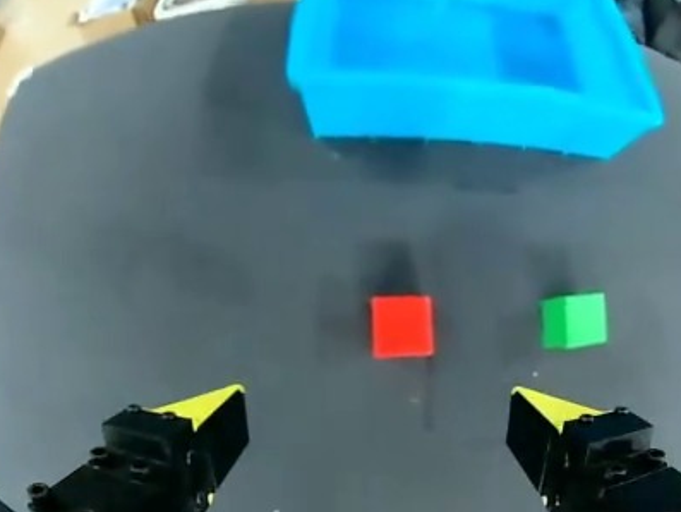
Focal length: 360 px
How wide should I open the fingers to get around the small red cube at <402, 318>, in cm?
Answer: 3.0 centimeters.
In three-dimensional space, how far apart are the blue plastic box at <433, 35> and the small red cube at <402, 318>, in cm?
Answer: 22.0 centimeters.
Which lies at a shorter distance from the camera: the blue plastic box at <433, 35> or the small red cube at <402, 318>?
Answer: The small red cube.
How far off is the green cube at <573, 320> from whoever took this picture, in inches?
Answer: 7.2 inches.
